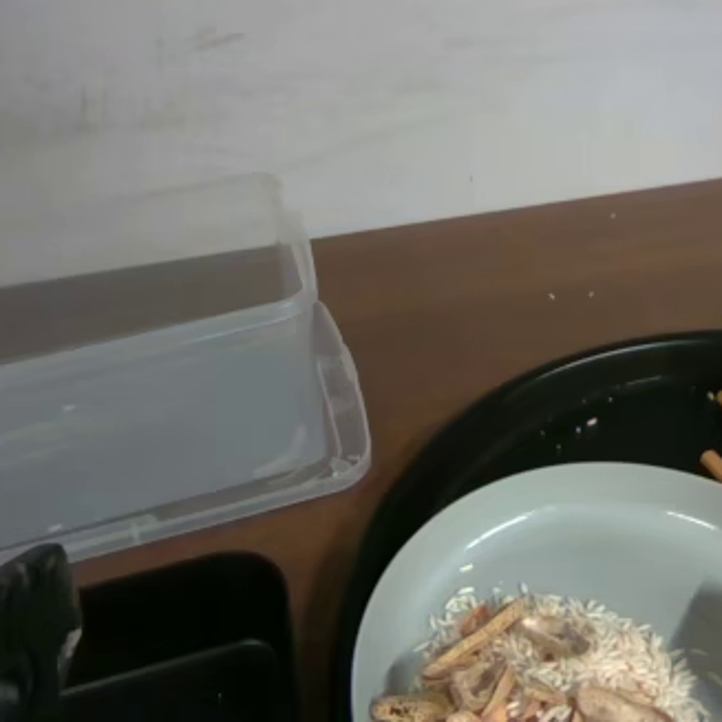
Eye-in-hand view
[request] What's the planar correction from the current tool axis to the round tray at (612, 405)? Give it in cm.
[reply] 10.0 to the right, 13.6 down
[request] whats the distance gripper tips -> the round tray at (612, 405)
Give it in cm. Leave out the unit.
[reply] 30.8
